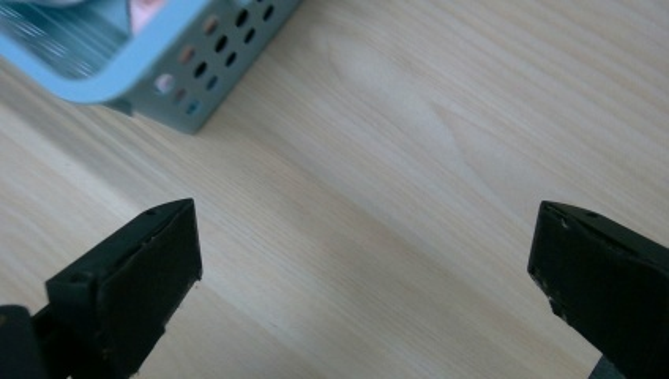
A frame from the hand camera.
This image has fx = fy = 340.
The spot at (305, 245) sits 0.18 metres from the camera.
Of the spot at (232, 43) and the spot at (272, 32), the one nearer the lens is the spot at (232, 43).
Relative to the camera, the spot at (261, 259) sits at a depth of 0.18 metres.
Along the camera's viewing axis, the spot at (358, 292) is 0.18 metres out.
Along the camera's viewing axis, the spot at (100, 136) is 0.19 metres out.
